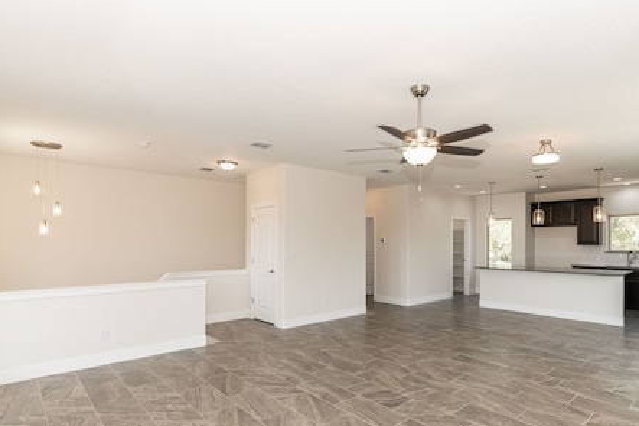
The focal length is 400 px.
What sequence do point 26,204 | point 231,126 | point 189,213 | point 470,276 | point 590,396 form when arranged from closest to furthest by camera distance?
point 590,396 < point 231,126 < point 26,204 < point 189,213 < point 470,276

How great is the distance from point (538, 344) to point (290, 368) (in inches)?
133

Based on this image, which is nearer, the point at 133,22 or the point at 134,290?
the point at 133,22

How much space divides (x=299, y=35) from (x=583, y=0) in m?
1.66

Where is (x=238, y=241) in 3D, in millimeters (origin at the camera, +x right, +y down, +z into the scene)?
(-1757, 681, 9205)

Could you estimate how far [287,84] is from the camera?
3.50 meters

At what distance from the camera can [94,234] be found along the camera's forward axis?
24.3 feet

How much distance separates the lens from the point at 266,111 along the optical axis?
4.23m

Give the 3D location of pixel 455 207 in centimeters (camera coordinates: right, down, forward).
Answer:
(350, -13, 997)

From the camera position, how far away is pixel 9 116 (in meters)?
4.70

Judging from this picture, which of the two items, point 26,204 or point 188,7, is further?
point 26,204

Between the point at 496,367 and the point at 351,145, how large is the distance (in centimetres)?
329

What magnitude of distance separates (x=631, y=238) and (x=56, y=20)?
33.4 feet

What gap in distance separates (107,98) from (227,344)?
3.30 meters

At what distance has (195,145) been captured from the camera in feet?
18.7

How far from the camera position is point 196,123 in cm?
471

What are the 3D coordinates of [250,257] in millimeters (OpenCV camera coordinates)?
(-1231, 847, 7491)

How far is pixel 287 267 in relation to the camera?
21.7 feet

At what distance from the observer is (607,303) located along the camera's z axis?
6.20 metres

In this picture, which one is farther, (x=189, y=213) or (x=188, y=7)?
(x=189, y=213)

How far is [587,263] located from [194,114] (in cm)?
895

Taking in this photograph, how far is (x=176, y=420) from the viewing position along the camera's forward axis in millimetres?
3196

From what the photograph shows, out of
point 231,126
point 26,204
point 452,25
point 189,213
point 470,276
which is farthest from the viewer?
point 470,276
